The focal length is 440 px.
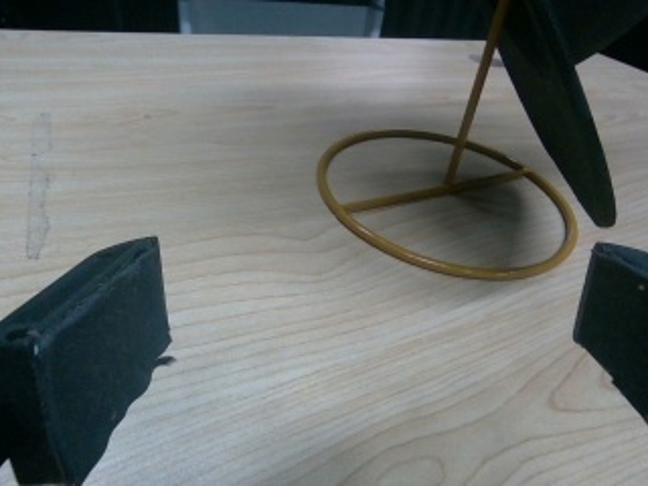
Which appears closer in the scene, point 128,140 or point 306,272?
point 306,272

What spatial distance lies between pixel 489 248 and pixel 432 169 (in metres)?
0.083

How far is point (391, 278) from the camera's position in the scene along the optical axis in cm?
20.8

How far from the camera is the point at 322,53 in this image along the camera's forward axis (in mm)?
477

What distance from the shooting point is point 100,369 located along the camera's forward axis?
0.070 metres

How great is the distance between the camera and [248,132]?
0.309m

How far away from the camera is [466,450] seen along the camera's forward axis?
14.6 cm

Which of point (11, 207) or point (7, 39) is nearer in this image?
point (11, 207)

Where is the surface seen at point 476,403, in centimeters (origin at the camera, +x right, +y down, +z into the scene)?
(5.6, 5.9, 16.0)

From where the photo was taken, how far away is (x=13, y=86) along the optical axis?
0.322 m

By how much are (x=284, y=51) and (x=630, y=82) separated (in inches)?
17.46

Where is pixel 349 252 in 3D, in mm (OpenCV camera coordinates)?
(13, 5, 220)

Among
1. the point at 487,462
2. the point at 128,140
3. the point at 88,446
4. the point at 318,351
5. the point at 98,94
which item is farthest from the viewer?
the point at 98,94

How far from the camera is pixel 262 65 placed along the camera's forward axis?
0.420 meters

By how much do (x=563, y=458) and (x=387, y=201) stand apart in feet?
0.503

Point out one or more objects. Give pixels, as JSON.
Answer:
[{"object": "cap brim", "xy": [557, 112]}]

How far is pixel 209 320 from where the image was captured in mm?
176

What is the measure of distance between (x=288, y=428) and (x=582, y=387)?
0.383ft
